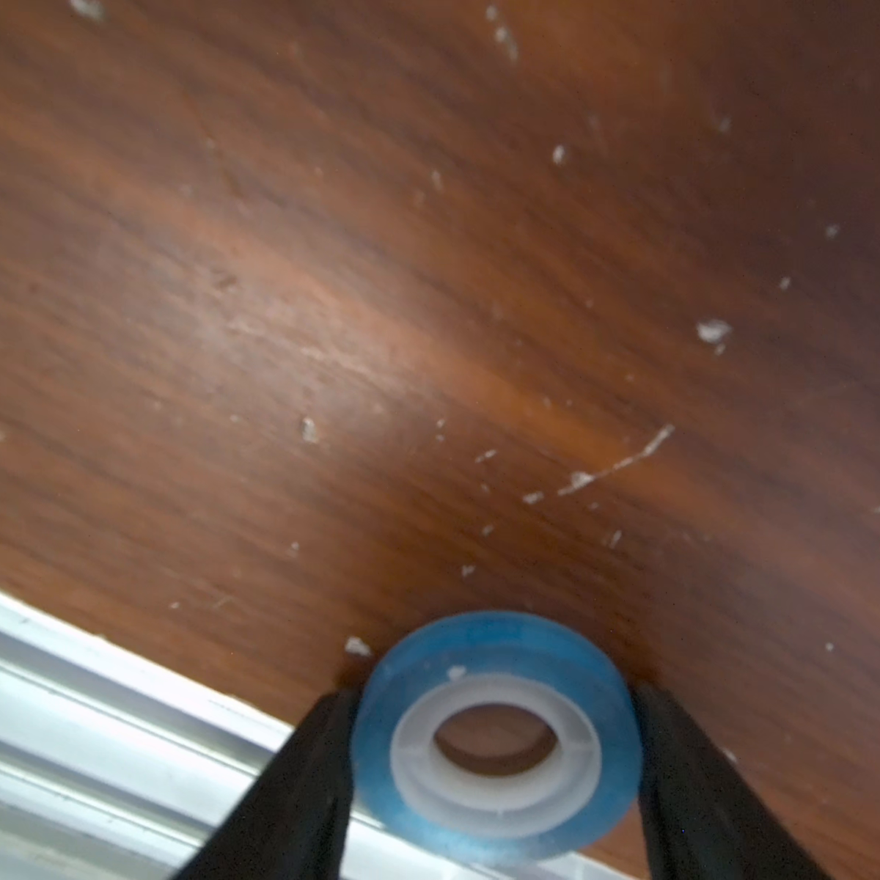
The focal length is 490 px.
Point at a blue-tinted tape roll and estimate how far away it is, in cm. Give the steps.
Location: (488, 652)
Edges: (352, 758), (634, 718)
Apparent size = √((634 − 352)² + (758 − 718)²) = 285 px
True size ≈ 5.0 cm
Depth = focal length × true size / apparent size = 490 × 5.0 / 285 = 8.6 cm
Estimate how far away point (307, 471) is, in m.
0.08
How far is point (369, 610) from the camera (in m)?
0.09
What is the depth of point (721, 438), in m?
0.08
